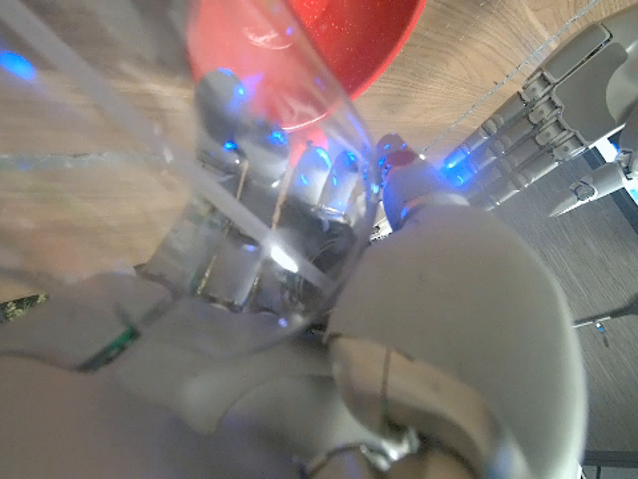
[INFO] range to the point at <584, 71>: 11.5 in.
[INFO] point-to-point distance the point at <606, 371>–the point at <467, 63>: 74.9 in.
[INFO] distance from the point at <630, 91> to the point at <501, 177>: 4.6 in.
